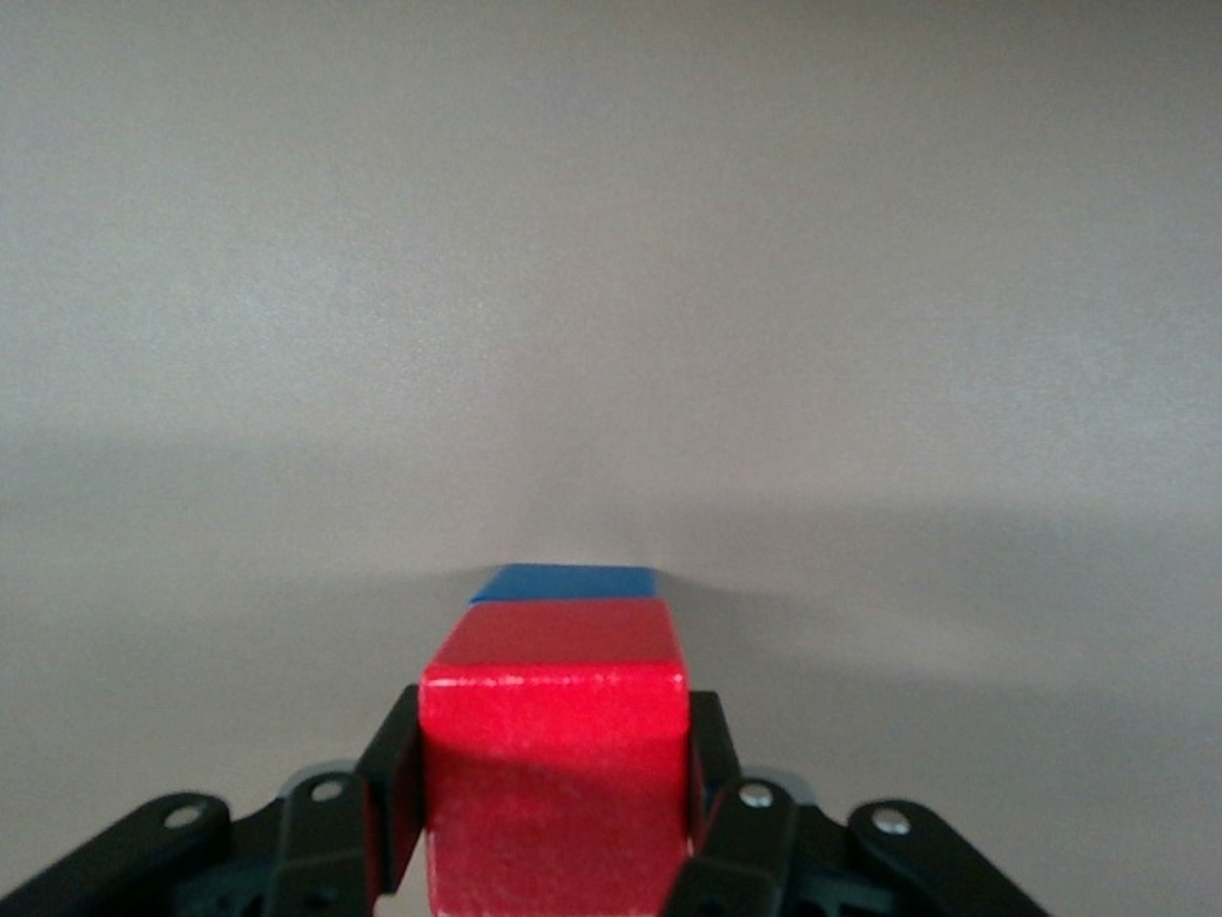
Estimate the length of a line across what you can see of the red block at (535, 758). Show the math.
Physical size ≈ 4.9 cm
Opposite edges: (424, 762), (687, 753)
Size in the image = √((687 - 424)² + (762 - 753)²) = 263 px
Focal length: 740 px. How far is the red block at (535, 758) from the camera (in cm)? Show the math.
Depth = focal length × physical size / size in the image = 740 × 4.9 / 263 = 13.8 cm
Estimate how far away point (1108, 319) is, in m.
0.23
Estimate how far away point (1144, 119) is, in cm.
22.2
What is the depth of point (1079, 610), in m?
0.23
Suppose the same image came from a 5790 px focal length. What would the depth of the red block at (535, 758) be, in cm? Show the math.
Depth = focal length × physical size / size in the image = 5790 × 4.9 / 263 = 107.9 cm
